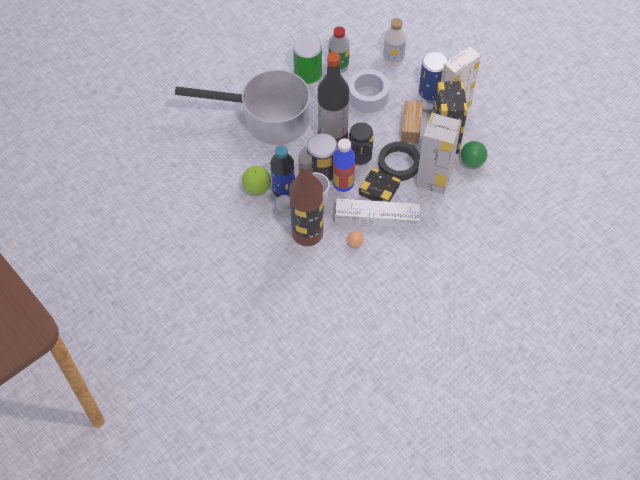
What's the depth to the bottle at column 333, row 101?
About 2.33 m.

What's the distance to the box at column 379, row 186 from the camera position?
About 2.39 m.

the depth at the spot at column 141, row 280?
About 2.29 m.

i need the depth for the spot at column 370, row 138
About 2.38 m.

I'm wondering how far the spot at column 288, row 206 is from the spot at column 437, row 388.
About 0.57 m.

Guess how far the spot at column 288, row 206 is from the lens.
About 2.36 m.

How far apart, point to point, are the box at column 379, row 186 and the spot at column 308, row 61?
About 0.39 m.

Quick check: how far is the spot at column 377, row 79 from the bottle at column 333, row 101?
About 0.27 m.

